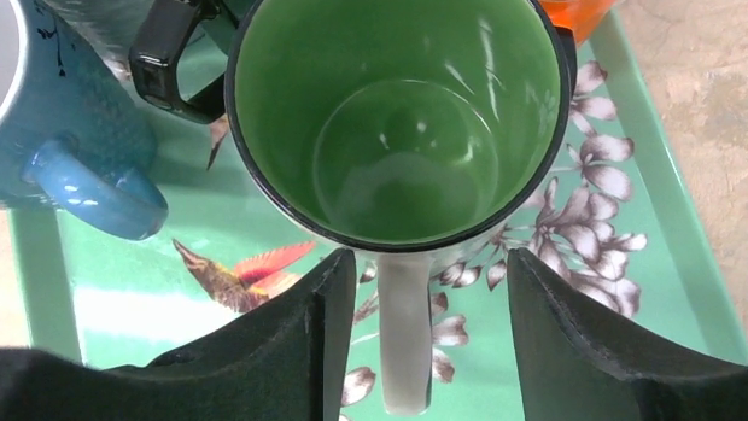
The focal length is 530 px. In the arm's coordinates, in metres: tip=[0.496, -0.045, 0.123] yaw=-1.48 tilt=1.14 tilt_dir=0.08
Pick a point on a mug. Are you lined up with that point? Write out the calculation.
Mug: pixel (399, 75)
Where the gripper would land if lowered vertically: (431, 257)
Error right in the picture ≈ -0.014 m
Error up in the picture ≈ 0.097 m
Picture right, in the arm's axes = (cos(yaw), sin(yaw)) = (cos(-1.48), sin(-1.48)) = (0.091, -0.996)
Picture up, in the arm's axes = (-sin(yaw), cos(yaw)) = (0.996, 0.091)
Move = error right × picture right + error up × picture up = -0.014 × (0.091, -0.996) + 0.097 × (0.996, 0.091) = (0.095, 0.023) m
Target = tip + move = (0.496, -0.045) + (0.095, 0.023) = (0.591, -0.022) m
Distance to move = √(0.095² + 0.023²) = 0.098 m
Lined up (within 0.02 m)? 0.098 ≥ 0.02, so no
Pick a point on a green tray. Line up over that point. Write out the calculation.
Green tray: pixel (120, 304)
Where the gripper would land if lowered vertically: (431, 257)
Error right in the picture ≈ -0.146 m
Error up in the picture ≈ -0.008 m
Picture right, in the arm's axes = (cos(yaw), sin(yaw)) = (cos(-1.48), sin(-1.48)) = (0.091, -0.996)
Picture up, in the arm's axes = (-sin(yaw), cos(yaw)) = (0.996, 0.091)
Move = error right × picture right + error up × picture up = -0.146 × (0.091, -0.996) + (-0.008) × (0.996, 0.091) = (-0.021, 0.145) m
Target = tip + move = (0.496, -0.045) + (-0.021, 0.145) = (0.475, 0.100) m
Distance to move = √((-0.021)² + 0.145²) = 0.147 m
Lined up already (within 0.02 m)? 0.147 ≥ 0.02, so no
